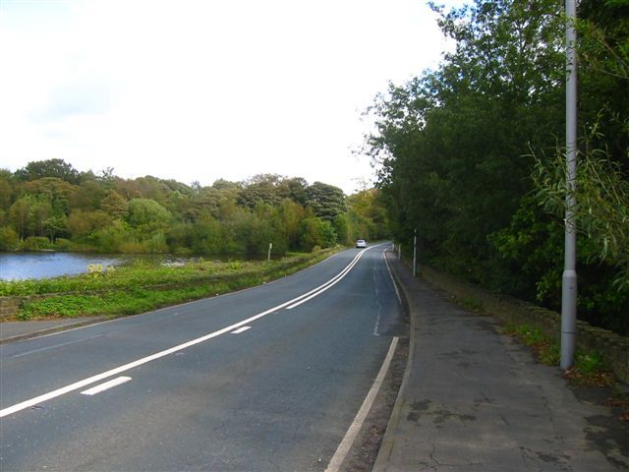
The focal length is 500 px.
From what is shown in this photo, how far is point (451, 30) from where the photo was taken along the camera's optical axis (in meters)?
13.8

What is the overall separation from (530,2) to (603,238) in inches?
287

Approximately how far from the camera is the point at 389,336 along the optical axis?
39.9 ft

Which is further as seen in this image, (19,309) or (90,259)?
(90,259)

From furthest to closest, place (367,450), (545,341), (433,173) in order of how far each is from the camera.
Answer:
1. (433,173)
2. (545,341)
3. (367,450)

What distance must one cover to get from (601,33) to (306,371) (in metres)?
6.05

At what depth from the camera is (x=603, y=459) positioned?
4.15m

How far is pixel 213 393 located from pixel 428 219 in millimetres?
17137

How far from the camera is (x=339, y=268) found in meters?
44.9

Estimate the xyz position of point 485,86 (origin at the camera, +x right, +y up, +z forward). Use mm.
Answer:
(3883, 3413, 11414)

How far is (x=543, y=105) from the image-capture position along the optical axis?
1016 cm

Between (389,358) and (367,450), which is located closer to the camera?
(367,450)

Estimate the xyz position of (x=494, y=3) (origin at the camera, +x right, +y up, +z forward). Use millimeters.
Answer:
(4329, 5579, 12031)

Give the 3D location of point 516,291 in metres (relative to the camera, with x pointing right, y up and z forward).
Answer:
(5.07, -1.40, 12.59)

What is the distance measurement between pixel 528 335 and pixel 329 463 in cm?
654

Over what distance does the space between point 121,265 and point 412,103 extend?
78.2 feet

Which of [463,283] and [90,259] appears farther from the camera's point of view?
[90,259]

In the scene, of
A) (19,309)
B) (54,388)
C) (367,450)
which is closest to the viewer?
(367,450)

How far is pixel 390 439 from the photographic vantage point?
15.6ft

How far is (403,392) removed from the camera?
21.0ft

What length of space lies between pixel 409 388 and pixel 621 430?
2.46 m

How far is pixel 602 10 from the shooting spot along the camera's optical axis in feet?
23.7

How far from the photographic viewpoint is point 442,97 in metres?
19.7
